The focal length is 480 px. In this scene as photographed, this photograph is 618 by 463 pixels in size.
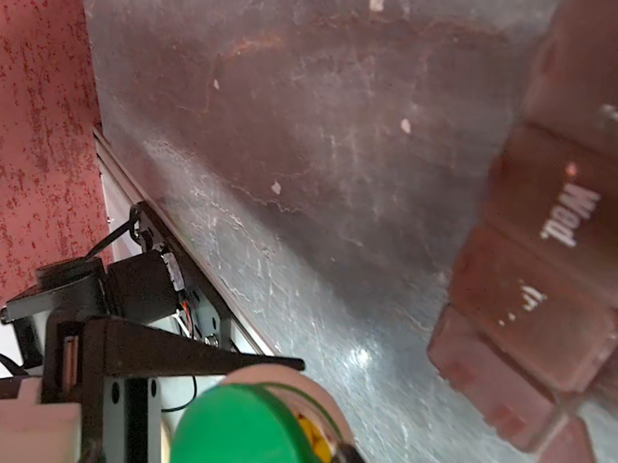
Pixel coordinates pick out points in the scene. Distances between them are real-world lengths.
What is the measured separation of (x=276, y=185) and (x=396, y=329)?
9.7cm

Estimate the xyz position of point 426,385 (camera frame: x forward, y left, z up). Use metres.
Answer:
(0.218, -0.046, -0.060)

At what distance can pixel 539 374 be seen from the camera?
5.69 inches

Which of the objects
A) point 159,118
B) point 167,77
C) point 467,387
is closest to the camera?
point 467,387

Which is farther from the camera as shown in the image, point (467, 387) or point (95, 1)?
point (95, 1)

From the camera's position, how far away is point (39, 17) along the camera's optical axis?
53.3 cm

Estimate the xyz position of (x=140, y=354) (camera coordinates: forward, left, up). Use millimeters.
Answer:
(181, 67, -46)

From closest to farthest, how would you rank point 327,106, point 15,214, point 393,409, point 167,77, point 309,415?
point 309,415 → point 327,106 → point 393,409 → point 167,77 → point 15,214

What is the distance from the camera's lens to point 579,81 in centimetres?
11.5

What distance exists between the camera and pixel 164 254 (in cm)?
44.8

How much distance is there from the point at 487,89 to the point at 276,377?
102 mm

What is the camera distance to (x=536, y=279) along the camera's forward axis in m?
0.14

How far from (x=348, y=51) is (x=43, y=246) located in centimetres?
64.0

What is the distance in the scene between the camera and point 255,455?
0.10 meters

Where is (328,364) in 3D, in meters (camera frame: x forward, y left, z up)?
(0.279, -0.008, -0.069)

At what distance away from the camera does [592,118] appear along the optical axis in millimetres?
115

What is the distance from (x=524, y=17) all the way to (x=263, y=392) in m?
0.12

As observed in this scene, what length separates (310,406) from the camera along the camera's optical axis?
11.6cm

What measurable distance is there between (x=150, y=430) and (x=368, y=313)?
110 mm

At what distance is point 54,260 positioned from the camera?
2.263ft

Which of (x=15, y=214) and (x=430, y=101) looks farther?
(x=15, y=214)

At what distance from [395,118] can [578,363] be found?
0.09m

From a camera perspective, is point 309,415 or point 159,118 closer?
point 309,415
